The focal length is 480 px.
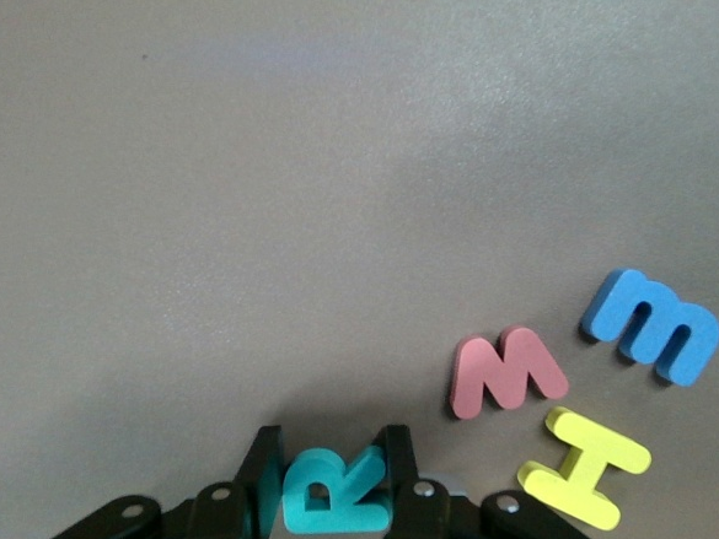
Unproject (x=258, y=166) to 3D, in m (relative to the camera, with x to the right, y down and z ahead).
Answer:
(-0.033, -0.033, 0.155)

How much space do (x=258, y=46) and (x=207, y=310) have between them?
0.287ft

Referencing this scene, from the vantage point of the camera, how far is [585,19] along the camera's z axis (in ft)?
0.486

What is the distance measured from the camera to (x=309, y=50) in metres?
0.153

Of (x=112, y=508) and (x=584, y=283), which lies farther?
(x=584, y=283)

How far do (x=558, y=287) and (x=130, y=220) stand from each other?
0.142 metres

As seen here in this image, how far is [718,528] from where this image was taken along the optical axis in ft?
0.497

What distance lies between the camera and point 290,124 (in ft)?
0.505

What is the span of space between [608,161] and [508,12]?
5.7cm

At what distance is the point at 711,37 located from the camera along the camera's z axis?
0.146 metres

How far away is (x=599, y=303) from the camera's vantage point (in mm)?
146

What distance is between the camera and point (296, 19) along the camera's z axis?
6.01 inches

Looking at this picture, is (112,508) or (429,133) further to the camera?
(429,133)

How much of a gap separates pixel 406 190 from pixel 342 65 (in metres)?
0.045

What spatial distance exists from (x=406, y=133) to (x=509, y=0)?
5.2 centimetres

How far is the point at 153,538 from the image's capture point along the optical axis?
0.345 feet

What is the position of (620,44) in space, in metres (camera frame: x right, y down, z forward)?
(0.082, -0.070, 0.148)

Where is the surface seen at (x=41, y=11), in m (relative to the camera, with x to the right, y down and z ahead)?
(-0.104, -0.084, 0.157)

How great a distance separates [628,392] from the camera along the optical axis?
15.2cm

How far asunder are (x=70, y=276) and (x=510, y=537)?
15.3 cm
